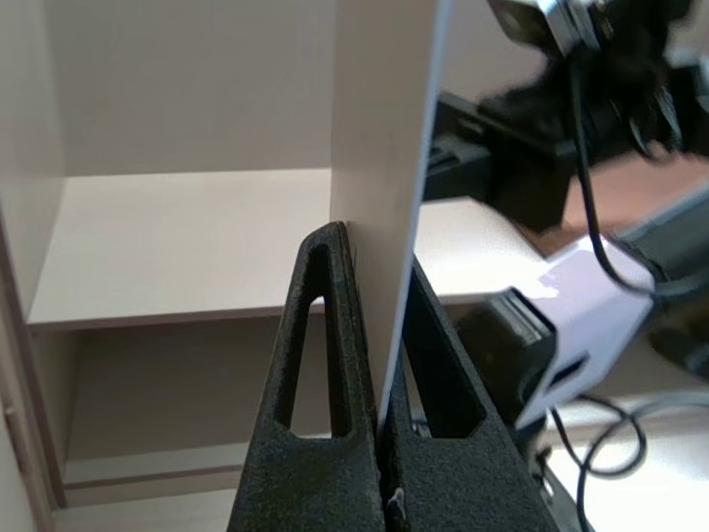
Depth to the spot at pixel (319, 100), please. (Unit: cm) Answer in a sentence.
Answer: Measured from the camera, the spot at pixel (319, 100) is 121 cm away.
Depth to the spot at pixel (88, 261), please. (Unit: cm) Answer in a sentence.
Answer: Measured from the camera, the spot at pixel (88, 261) is 94 cm away.
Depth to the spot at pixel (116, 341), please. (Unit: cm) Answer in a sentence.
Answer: Measured from the camera, the spot at pixel (116, 341) is 123 cm away.
